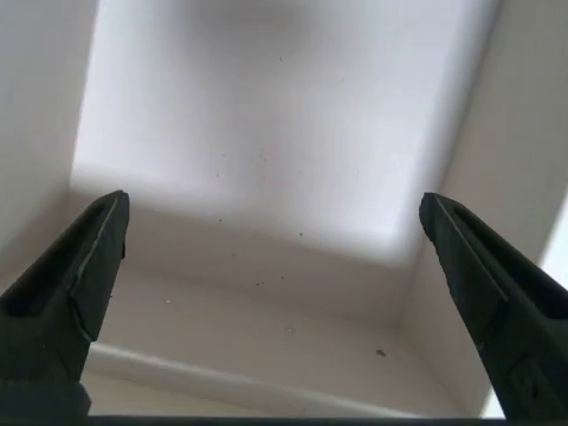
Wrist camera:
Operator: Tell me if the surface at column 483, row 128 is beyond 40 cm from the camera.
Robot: no
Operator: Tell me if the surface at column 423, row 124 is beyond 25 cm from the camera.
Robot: yes
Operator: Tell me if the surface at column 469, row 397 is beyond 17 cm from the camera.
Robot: yes
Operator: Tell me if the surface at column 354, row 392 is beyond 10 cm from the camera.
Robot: yes
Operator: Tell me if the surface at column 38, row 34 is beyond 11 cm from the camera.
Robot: yes
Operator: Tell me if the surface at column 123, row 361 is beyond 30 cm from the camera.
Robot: no
